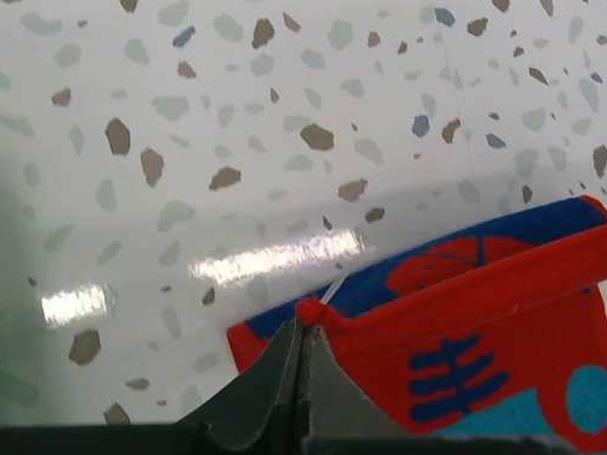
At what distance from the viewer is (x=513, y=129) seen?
32.4 cm

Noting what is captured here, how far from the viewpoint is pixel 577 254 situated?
0.731 feet

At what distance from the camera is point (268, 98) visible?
0.285 meters

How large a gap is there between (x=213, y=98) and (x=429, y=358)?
203mm

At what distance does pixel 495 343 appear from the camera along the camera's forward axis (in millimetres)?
295

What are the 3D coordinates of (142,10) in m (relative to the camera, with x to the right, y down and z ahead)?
(-0.091, -0.122, 0.275)

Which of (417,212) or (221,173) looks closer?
(221,173)

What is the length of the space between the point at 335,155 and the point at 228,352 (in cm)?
13.2

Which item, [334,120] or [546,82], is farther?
[546,82]

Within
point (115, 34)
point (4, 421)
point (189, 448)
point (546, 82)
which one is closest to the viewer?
point (189, 448)

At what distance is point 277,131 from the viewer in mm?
284

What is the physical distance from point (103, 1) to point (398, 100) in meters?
0.181

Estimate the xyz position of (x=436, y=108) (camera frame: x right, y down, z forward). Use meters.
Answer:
(0.089, -0.078, 0.311)

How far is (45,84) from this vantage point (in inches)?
10.15

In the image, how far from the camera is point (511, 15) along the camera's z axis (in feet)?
1.103

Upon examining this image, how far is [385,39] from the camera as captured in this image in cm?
30.9

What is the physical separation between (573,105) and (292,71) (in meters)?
0.212

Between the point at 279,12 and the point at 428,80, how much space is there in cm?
10.5

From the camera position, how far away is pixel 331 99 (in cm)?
29.4

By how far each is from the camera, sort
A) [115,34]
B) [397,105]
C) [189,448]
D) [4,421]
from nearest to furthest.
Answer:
[189,448], [4,421], [115,34], [397,105]

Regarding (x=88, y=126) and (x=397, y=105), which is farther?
(x=397, y=105)

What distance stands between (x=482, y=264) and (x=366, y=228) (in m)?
0.079

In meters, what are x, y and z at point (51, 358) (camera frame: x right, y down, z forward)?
(-0.128, 0.066, 0.240)
